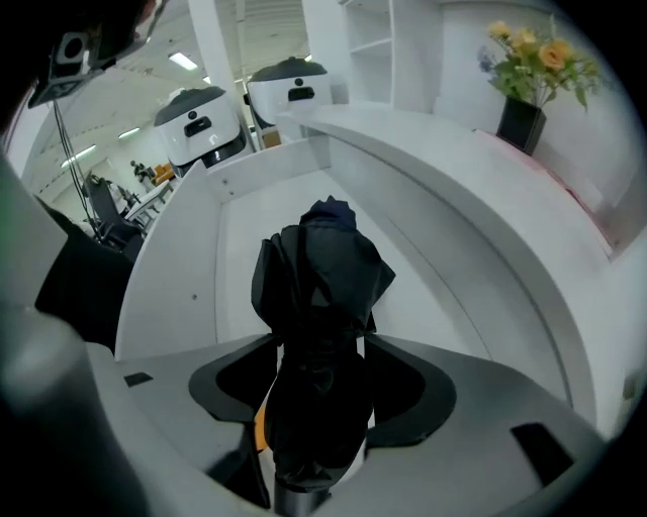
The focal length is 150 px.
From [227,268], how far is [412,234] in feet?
0.92

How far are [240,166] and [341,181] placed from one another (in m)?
0.22

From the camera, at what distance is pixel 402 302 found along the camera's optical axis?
0.17m

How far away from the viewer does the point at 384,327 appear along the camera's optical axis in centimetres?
15.5

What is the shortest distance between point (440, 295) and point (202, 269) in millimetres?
322

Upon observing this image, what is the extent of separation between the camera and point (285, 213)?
0.876 ft

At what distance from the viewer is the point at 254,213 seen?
276mm

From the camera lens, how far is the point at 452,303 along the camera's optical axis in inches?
6.06

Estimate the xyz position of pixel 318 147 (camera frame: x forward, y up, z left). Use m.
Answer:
(0.300, 0.250, 0.005)

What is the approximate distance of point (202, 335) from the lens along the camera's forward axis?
0.14m

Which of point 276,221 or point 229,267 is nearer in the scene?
point 229,267

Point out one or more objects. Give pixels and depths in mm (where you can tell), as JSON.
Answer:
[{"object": "drawer floor", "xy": [233, 232], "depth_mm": 254}, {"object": "umbrella", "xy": [324, 293]}]

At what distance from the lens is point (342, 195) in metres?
0.28

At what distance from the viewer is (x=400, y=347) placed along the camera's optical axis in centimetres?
7.1

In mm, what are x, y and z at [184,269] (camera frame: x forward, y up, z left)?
(150, -13, 168)

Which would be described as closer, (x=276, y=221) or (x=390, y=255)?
(x=390, y=255)

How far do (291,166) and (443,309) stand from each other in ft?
1.26
